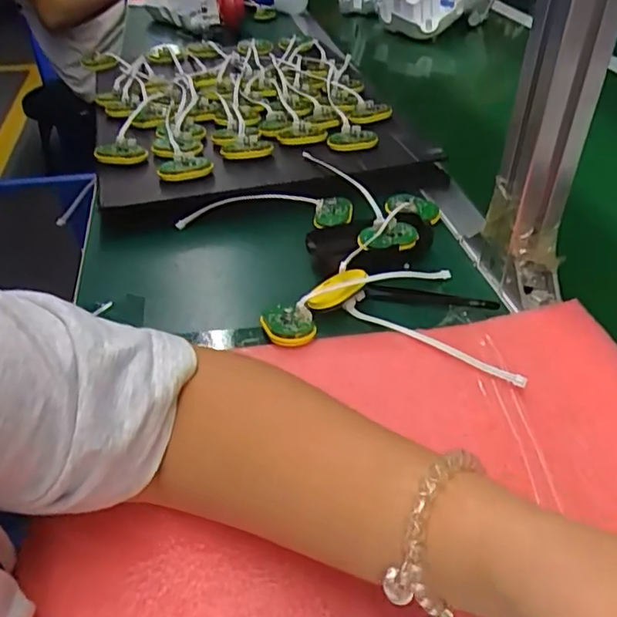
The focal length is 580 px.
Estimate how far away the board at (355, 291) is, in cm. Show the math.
Endpoints: (298, 301), (526, 384)
Physical size ≈ 18.2 cm
Size in pixels = √((526 - 298)² + (384 - 301)²) = 243 px
Distance from the camera = focal length · physical size / size in pixels = 580 · 18.2 / 243 = 43.4 cm
